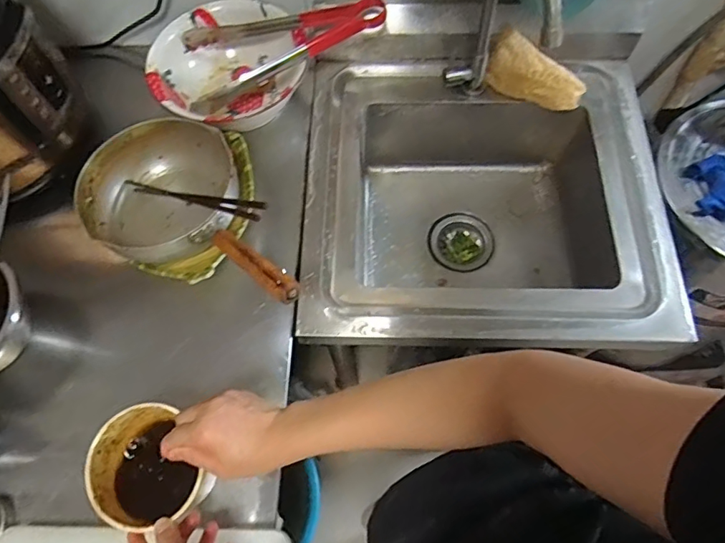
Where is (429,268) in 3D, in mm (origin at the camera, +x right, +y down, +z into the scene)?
(112, -4, 850)

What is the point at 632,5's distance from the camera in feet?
2.359

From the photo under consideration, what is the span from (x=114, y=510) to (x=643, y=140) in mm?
814

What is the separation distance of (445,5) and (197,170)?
1.401 feet

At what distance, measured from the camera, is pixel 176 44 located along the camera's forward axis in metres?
0.731

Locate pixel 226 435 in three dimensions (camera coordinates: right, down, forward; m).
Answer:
(-0.118, 0.142, 0.440)

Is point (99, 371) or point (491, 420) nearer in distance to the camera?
point (491, 420)

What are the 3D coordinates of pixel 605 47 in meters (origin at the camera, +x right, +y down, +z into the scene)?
(0.373, -0.343, 0.774)

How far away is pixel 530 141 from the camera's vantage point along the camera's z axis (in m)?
0.915

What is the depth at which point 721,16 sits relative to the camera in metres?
0.760

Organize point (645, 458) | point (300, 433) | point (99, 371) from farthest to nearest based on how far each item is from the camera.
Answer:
point (99, 371) → point (300, 433) → point (645, 458)

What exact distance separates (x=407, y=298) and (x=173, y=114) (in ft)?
1.313

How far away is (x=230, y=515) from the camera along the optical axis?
57.3 cm

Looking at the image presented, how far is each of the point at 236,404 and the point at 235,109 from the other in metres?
0.482

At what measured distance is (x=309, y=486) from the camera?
98.7 cm

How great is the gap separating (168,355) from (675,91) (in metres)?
0.930

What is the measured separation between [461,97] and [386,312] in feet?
1.198

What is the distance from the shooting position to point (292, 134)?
2.630 feet

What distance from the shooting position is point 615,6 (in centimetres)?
73.1

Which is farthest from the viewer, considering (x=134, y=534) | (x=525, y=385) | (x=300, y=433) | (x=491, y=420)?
(x=134, y=534)

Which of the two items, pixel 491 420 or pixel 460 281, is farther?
pixel 460 281

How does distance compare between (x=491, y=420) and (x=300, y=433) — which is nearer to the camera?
(x=491, y=420)

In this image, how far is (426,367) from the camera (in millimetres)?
406
